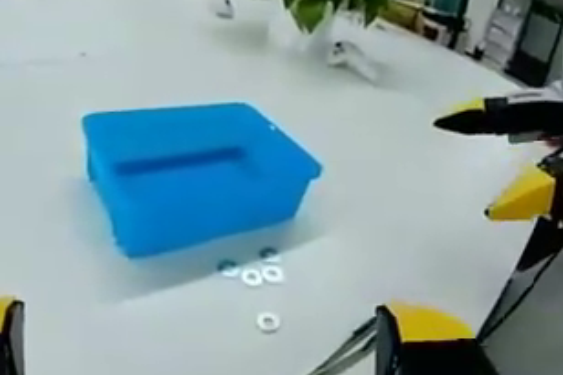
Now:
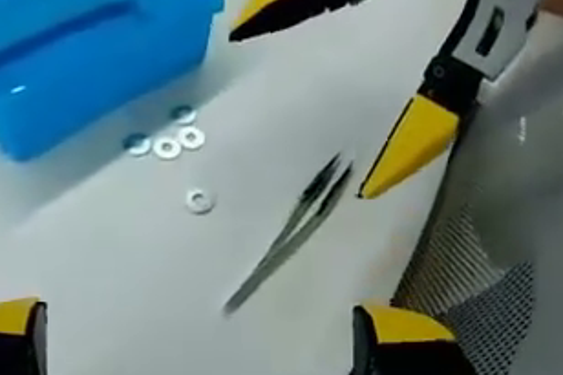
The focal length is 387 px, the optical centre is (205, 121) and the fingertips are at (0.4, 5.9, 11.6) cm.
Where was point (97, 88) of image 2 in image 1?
[210, 218]
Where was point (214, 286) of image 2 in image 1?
out of view
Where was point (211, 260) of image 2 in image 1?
[265, 369]
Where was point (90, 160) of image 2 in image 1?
[188, 271]
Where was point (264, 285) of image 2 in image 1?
out of view
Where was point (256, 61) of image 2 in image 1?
[339, 221]
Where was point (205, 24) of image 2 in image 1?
[302, 187]
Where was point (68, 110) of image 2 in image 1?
[182, 229]
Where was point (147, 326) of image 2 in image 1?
out of view
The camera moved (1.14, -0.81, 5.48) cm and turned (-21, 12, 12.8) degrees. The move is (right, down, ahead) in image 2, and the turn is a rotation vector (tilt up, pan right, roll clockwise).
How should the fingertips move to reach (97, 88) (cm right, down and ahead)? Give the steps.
Same point in image 1: (210, 218)
Lens distortion: too large to triangulate
Depth: about 21.3 cm
Right of the camera: about -6.1 cm
Down from the camera: about -1.8 cm
From the fingertips = (right, down, depth) - fingertips = (-6.1, -1.8, 21.3) - (0.4, 5.9, 11.6) = (-6.5, -7.7, 9.7) cm
Would closing now pinch that exact spot? no
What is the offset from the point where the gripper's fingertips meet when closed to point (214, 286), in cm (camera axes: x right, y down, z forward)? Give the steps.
Same point in image 1: out of view, so can't triangulate
Depth: about 17.0 cm
Right of the camera: about 0.4 cm
Down from the camera: about 7.7 cm
From the fingertips = (right, down, depth) - fingertips = (0.4, 7.7, 17.0) - (0.4, 5.9, 11.6) = (0.0, 1.8, 5.4) cm
Would closing now pinch that exact spot? no
